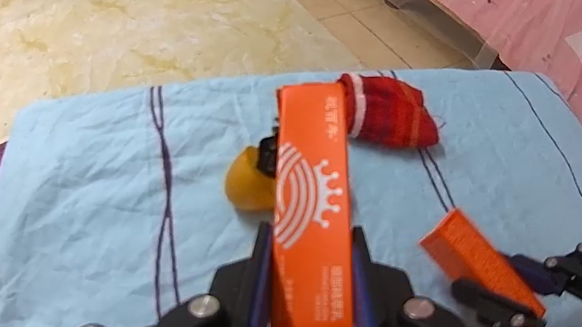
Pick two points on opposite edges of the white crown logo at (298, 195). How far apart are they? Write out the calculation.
Actual size ~ 1.7 cm
Edges: (276, 194), (330, 197)
Apparent size = sqrt((330 - 276)**2 + (197 - 194)**2) = 54 px
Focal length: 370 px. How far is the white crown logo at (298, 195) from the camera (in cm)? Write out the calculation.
Depth = focal length * actual size / apparent size = 370 * 1.7 / 54 = 11.6 cm
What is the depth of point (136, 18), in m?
1.490
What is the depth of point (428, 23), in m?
1.653
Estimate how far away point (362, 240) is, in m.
0.107
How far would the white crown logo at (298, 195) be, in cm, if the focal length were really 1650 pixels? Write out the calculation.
Depth = focal length * actual size / apparent size = 1650 * 1.7 / 54 = 51.9 cm
